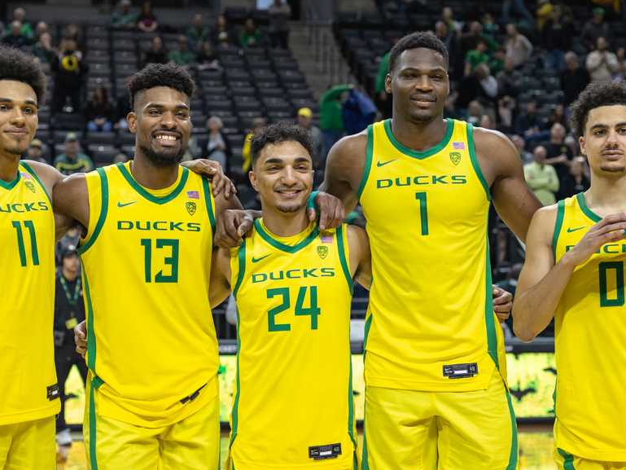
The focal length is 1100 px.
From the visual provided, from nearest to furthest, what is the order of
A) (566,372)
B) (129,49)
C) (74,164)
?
(566,372) < (74,164) < (129,49)

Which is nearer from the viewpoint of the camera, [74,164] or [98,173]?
[98,173]

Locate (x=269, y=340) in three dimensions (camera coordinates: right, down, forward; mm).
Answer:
(-166, 397, 4159)

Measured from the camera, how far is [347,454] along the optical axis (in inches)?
164

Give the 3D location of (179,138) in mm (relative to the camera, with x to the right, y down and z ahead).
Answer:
(-531, -386, 4369)

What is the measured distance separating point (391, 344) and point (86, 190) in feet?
4.42

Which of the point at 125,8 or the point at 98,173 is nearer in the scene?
the point at 98,173

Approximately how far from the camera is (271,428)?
4129 mm

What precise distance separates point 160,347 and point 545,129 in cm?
1128

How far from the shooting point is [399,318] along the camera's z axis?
4.33m

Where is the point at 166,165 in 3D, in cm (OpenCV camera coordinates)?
(-58, -27, 434)

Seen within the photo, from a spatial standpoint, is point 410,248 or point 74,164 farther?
point 74,164

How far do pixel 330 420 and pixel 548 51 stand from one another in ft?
49.9

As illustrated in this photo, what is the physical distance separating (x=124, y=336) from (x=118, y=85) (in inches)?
477

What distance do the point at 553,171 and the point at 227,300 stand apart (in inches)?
167

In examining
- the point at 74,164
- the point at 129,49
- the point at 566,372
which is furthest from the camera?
the point at 129,49

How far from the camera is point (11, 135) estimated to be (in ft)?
13.7

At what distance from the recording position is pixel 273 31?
744 inches

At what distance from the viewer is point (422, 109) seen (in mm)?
4380

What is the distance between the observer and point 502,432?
4.31m

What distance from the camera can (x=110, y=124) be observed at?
14.4m

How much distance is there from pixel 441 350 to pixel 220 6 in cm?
1691

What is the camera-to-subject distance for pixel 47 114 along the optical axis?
48.3ft
